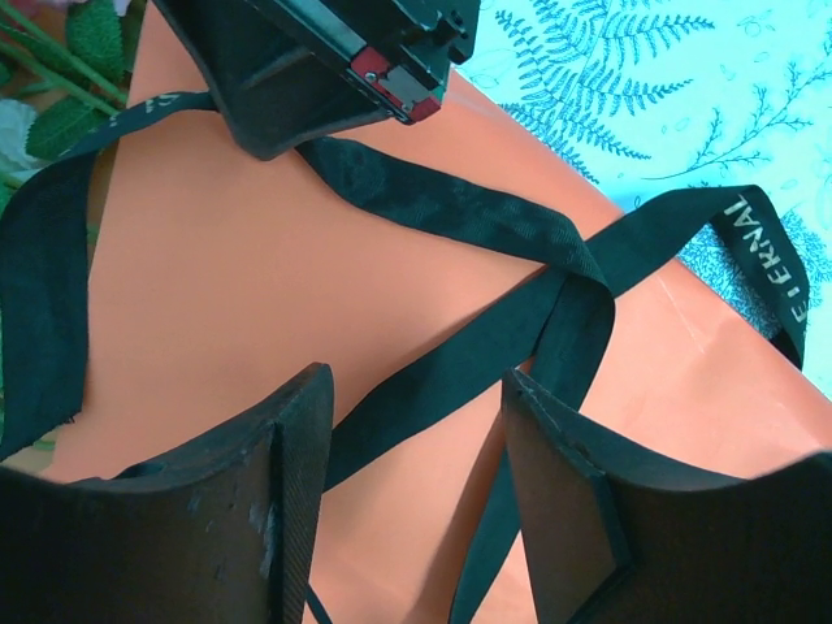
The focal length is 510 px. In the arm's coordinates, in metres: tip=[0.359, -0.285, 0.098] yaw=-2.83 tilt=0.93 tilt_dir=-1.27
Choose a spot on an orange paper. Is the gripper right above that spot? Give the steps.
Orange paper: at (238, 276)
Spot straight below the gripper: (414, 370)
Gap right in the image ≈ -0.061 m
Gap up in the image ≈ 0.033 m
Image right, in the arm's axes = (cos(yaw), sin(yaw)) = (cos(-2.83), sin(-2.83)) = (-0.952, -0.307)
Image up, in the arm's axes = (-sin(yaw), cos(yaw)) = (0.307, -0.952)
Move = gap right * image right + gap up * image up = -0.061 * (-0.952, -0.307) + 0.033 * (0.307, -0.952) = (0.068, -0.013) m
Goal = tip + move = (0.359, -0.285) + (0.068, -0.013) = (0.427, -0.298) m
Distance to move = sqrt(0.068^2 + (-0.013)^2) = 0.069 m
Lined up (within 0.02 m)? 0.069 >= 0.02, so no
